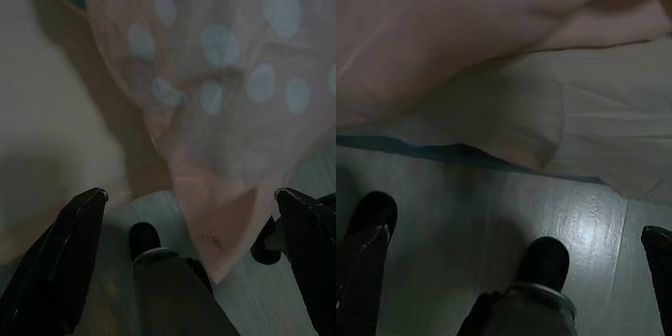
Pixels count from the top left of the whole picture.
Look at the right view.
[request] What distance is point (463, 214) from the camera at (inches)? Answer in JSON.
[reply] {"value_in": 25.4}
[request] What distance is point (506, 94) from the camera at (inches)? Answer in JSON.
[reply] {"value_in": 8.6}
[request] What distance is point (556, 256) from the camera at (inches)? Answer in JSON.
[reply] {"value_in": 23.7}
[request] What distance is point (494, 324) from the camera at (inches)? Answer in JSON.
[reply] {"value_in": 9.5}
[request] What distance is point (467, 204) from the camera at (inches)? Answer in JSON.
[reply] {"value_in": 25.4}
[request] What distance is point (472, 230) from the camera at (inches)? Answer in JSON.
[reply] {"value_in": 25.3}
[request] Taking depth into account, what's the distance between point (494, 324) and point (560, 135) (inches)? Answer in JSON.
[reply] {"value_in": 4.5}
